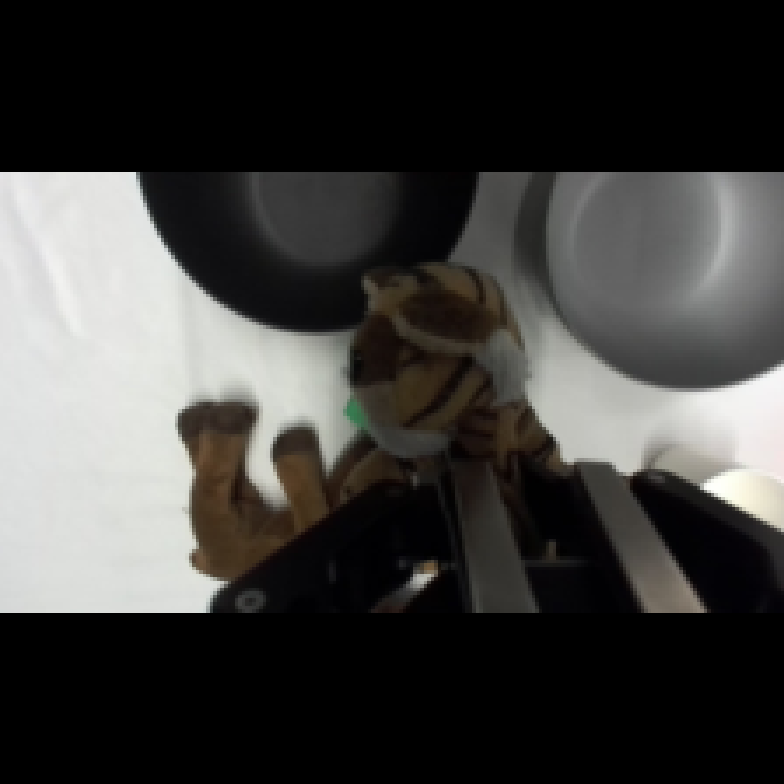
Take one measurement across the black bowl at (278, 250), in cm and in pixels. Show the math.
True span ≈ 14.7 cm
Edges: (173, 252), (449, 252)
Apparent span = 449 − 173 = 276 px
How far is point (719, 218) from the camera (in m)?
0.273
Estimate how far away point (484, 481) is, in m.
0.108
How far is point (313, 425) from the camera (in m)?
0.309
